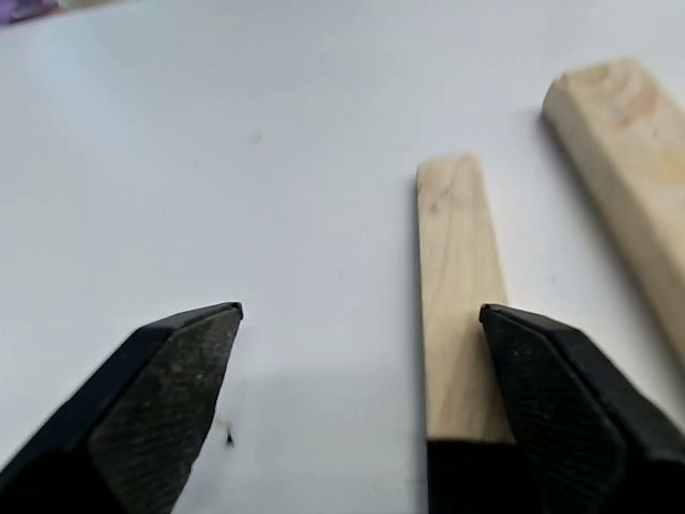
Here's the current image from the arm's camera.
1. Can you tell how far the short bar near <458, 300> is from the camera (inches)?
4.0 in from the camera.
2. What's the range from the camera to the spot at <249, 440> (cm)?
I'd say 9.4 cm.
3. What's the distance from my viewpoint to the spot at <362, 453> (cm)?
It's roughly 9.0 cm from the lens.
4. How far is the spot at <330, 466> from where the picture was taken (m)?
Somewhere near 0.089 m.
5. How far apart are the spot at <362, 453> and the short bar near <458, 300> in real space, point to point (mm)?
It comes to 53 mm.
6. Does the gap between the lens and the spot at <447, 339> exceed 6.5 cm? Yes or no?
Yes.
